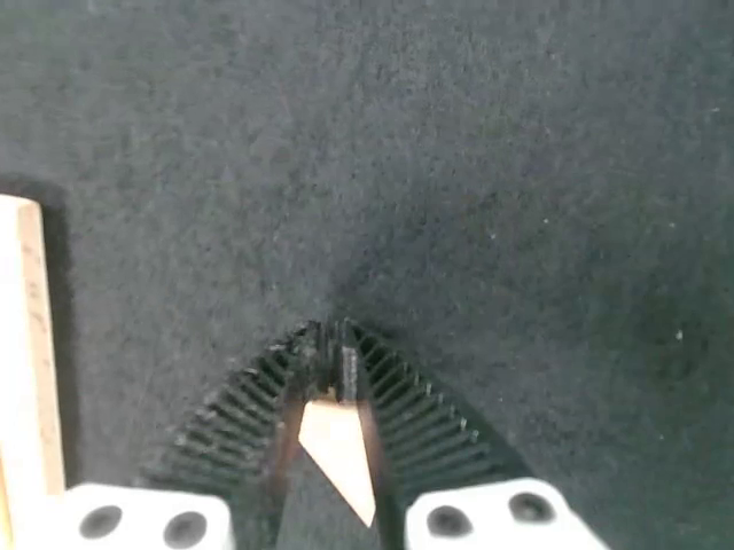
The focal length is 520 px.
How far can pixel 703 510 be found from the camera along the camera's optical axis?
0.463 ft

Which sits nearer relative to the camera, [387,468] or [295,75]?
[387,468]

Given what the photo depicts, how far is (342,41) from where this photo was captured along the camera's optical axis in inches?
4.17

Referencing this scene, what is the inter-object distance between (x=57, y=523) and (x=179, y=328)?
0.186 ft

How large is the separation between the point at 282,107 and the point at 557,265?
71 mm

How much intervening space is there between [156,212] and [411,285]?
2.35 inches

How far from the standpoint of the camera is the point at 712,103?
0.110 metres

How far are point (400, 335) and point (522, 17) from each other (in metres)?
0.073

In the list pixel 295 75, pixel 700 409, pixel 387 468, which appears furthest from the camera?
pixel 700 409

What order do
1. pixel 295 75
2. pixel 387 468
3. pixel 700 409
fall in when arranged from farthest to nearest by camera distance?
pixel 700 409 > pixel 295 75 > pixel 387 468

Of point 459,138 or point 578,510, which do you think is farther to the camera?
point 578,510

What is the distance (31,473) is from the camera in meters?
0.130

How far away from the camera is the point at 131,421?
5.20 inches

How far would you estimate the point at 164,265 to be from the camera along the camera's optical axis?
0.392 ft

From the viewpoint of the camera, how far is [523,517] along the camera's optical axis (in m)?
0.077

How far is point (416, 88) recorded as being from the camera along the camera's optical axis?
10.8 cm

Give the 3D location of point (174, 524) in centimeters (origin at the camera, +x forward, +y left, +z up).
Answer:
(7.3, 2.8, -3.5)

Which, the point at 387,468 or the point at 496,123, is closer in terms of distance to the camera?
the point at 387,468

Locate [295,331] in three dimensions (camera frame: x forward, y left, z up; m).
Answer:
(0.121, 0.019, -0.013)

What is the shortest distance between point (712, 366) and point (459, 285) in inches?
2.64

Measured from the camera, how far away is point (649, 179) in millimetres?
114

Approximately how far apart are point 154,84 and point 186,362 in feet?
0.210

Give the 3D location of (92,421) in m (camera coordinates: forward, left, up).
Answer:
(0.132, 0.072, -0.037)
